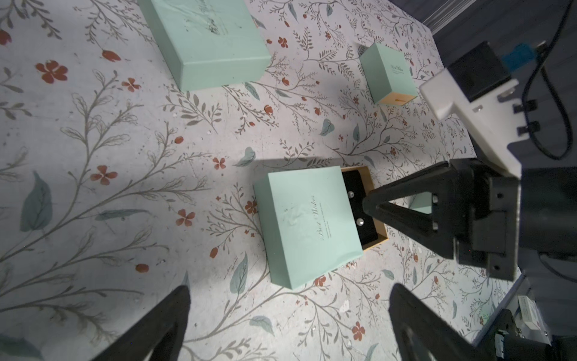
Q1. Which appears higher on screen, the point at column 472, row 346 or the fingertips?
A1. the fingertips

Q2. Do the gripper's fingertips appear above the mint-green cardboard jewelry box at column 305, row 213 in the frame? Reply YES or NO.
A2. NO

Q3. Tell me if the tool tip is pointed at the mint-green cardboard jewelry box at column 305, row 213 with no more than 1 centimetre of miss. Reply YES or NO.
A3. NO

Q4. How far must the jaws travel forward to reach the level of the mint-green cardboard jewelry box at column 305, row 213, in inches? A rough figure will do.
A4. roughly 4 inches

